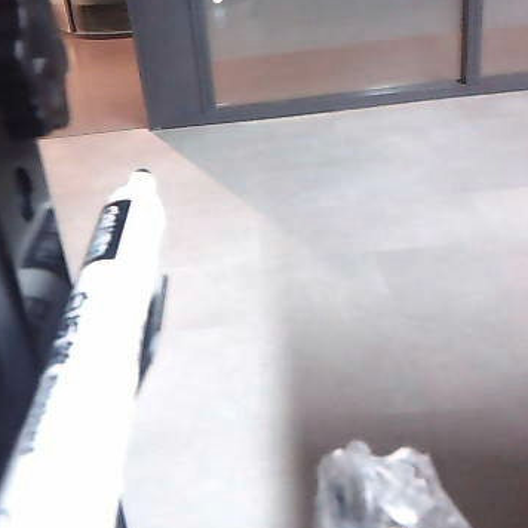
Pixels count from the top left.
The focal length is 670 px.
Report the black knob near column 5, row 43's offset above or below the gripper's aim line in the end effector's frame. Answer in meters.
0.056 m up
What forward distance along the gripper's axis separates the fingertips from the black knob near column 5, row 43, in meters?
0.025 m
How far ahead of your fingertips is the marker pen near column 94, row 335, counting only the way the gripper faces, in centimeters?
2.1 cm
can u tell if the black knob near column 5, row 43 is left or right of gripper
Left
